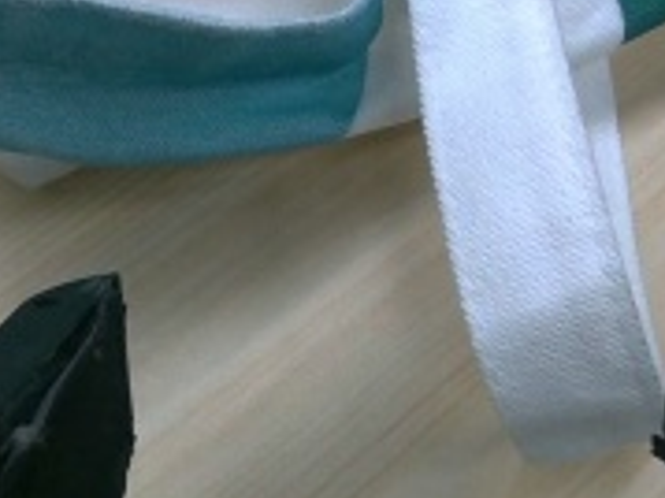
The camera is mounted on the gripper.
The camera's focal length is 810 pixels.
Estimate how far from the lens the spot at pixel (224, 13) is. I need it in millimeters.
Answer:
157 millimeters
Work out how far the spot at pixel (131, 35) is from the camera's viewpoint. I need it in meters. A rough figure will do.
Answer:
0.11 meters
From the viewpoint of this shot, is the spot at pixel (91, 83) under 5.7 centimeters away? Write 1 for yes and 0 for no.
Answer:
0
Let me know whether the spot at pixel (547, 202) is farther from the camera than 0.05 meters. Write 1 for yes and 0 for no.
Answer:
1
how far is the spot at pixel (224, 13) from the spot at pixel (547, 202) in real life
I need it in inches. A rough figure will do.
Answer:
3 inches
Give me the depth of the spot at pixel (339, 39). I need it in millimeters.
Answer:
134 millimeters
